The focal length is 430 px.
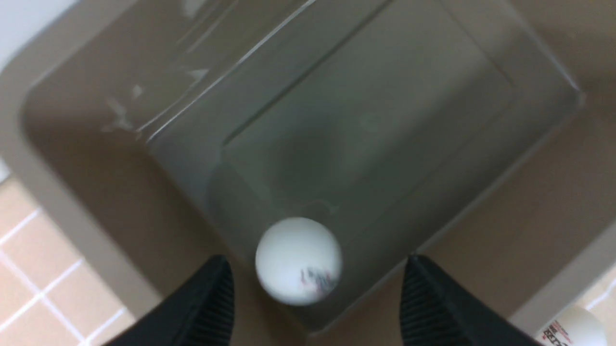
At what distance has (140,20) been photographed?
0.608ft

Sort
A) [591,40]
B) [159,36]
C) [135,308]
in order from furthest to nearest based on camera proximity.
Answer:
[591,40] → [159,36] → [135,308]

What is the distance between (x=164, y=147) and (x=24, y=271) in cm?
11.1

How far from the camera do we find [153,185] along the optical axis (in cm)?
23.7

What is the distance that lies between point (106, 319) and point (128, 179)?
0.328 ft

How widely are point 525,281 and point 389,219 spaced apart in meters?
0.090

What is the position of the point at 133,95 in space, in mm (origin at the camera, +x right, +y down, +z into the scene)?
(-92, -44, 228)

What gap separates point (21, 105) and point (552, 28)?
0.295 meters

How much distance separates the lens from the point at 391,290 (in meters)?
0.258

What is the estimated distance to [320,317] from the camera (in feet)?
0.874

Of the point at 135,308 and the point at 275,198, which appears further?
the point at 275,198

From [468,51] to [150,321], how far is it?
26.0cm

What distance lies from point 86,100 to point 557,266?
0.225m

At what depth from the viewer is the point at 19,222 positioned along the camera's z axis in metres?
0.261

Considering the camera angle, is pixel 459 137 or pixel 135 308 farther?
pixel 459 137

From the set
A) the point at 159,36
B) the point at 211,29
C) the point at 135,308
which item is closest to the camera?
the point at 135,308

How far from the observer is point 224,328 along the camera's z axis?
105 mm

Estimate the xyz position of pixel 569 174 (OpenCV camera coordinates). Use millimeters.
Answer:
(143, -2, 241)

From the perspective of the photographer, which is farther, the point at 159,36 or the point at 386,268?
the point at 386,268

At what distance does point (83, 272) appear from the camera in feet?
0.860

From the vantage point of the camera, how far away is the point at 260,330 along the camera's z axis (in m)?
0.224

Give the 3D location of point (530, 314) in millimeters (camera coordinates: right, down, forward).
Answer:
(94, 58, 185)

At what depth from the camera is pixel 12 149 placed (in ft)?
0.567
